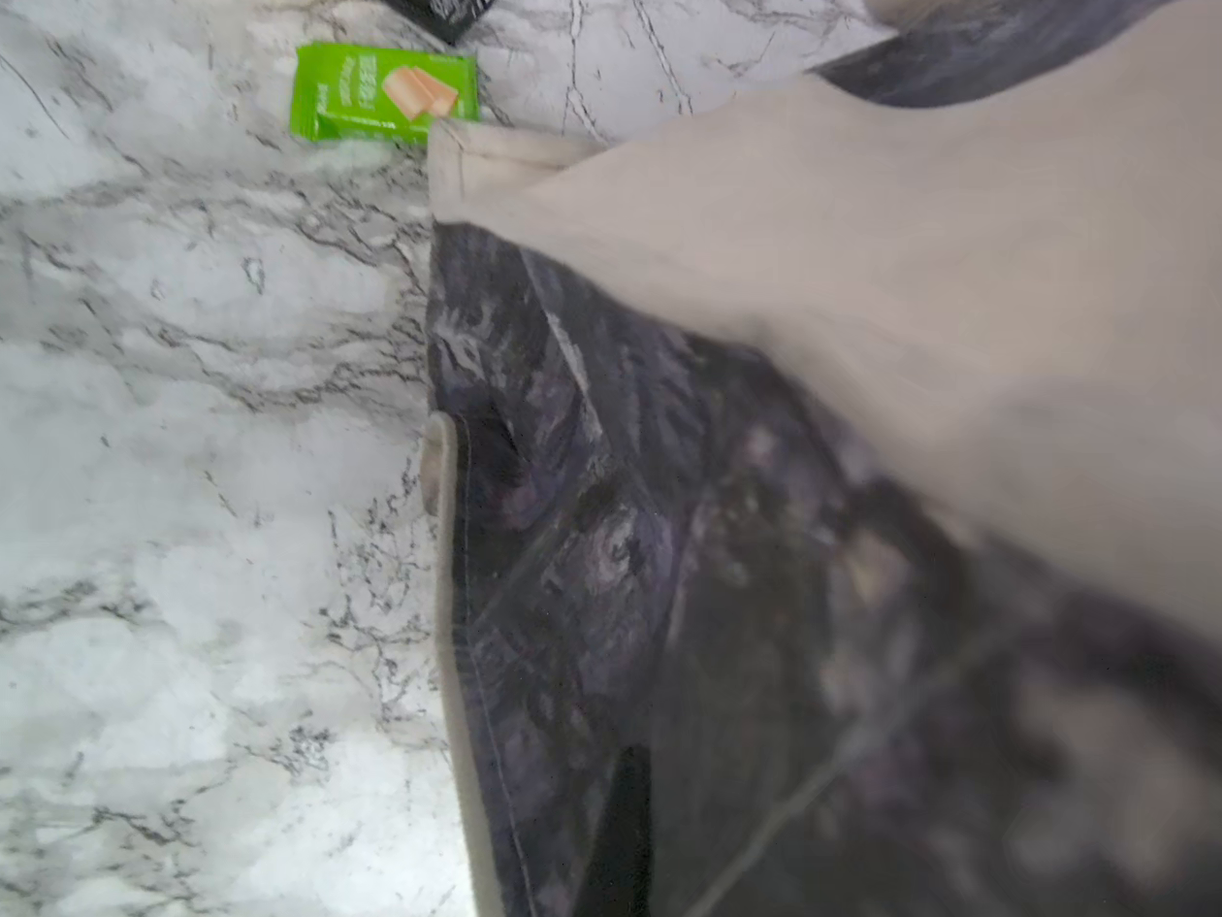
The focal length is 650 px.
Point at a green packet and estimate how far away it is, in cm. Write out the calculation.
Location: (369, 92)
Edges: (293, 91), (477, 95)
Size in the image = √((477 − 293)² + (95 − 91)²) = 184 px
Physical size ≈ 7.9 cm
Depth = focal length × physical size ÷ size in the image = 650 × 7.9 ÷ 184 = 27.9 cm
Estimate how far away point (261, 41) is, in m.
0.303
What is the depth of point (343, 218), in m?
0.291
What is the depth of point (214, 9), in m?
0.302
